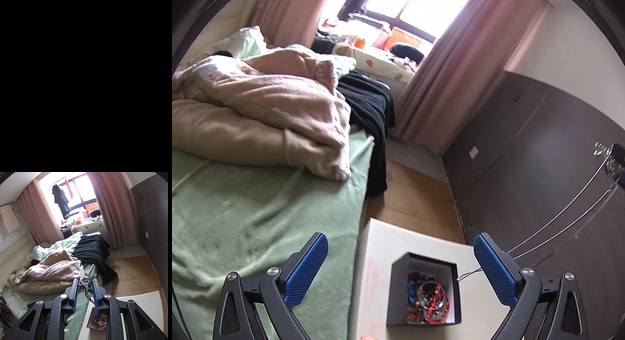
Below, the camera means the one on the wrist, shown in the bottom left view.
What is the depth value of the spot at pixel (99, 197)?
Roughly 1072 millimetres from the viewpoint.
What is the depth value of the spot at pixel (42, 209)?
Roughly 1416 millimetres from the viewpoint.
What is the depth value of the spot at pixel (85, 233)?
Roughly 1580 millimetres from the viewpoint.
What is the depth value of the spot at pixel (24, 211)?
Roughly 1480 millimetres from the viewpoint.
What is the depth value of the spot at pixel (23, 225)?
Roughly 1688 millimetres from the viewpoint.
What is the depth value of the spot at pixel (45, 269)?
Roughly 662 millimetres from the viewpoint.
